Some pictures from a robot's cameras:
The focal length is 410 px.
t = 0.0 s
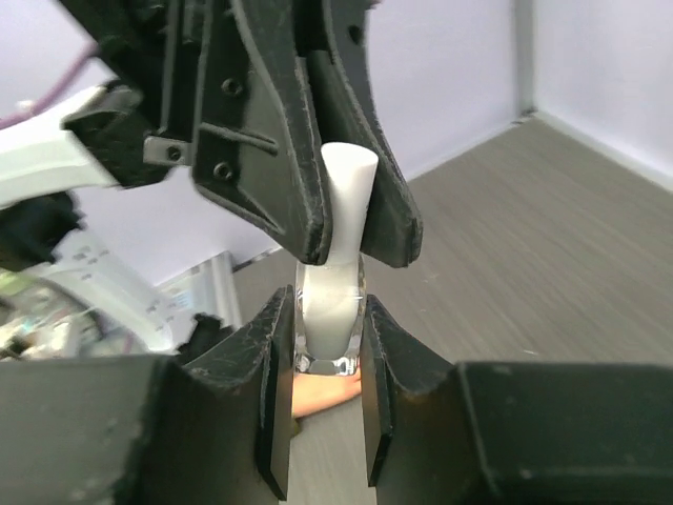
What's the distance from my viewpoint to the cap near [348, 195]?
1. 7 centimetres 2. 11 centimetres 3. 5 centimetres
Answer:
2
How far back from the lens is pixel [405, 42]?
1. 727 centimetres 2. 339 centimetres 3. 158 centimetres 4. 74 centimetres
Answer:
4
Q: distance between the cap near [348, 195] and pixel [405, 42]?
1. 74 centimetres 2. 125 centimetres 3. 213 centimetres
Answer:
1
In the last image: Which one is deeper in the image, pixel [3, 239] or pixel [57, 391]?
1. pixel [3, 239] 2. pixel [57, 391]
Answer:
1
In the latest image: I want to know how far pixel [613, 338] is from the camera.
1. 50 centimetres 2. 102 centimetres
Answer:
1
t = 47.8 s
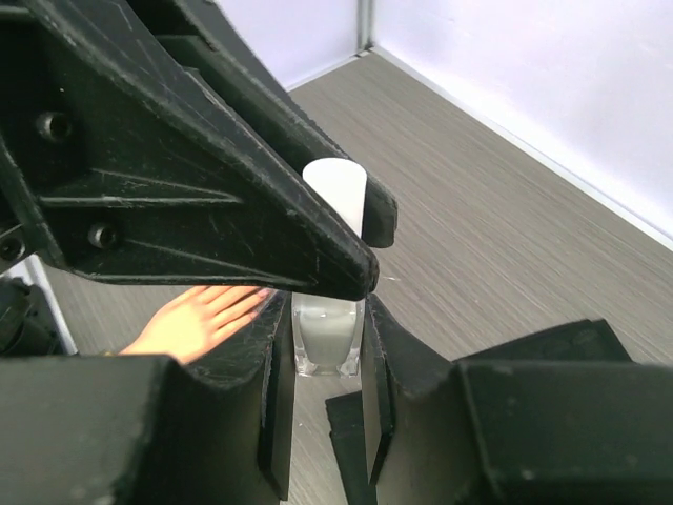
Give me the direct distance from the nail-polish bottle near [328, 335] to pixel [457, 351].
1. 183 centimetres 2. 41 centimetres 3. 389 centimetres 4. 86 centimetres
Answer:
2
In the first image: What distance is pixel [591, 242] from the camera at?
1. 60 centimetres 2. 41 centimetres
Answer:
1
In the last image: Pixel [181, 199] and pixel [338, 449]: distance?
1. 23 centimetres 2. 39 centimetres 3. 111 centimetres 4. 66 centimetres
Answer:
2
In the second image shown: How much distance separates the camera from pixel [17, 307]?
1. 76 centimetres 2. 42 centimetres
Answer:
2
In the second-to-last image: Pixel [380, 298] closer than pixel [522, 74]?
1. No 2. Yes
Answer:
2
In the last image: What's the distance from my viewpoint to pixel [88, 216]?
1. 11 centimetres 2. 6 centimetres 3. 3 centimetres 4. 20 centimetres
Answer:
1
